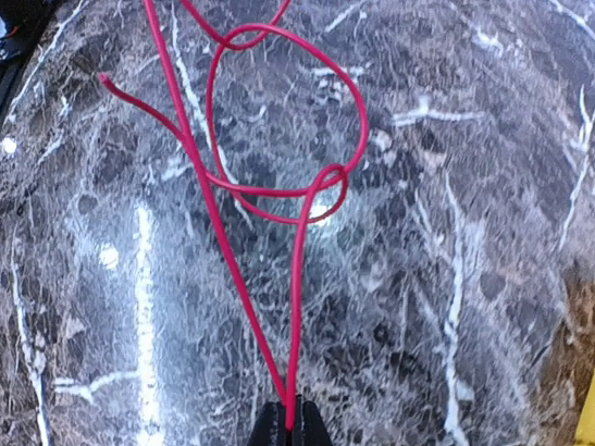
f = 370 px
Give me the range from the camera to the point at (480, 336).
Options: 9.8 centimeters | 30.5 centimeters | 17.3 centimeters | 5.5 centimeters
17.3 centimeters
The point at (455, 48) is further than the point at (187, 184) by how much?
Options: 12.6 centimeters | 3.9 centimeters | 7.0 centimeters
3.9 centimeters
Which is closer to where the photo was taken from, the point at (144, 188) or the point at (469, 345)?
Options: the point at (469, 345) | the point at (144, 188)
the point at (469, 345)
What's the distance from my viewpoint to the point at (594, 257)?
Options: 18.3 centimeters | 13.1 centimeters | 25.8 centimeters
18.3 centimeters
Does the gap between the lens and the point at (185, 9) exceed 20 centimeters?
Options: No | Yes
Yes
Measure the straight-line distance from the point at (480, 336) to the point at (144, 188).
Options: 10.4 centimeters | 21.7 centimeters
21.7 centimeters
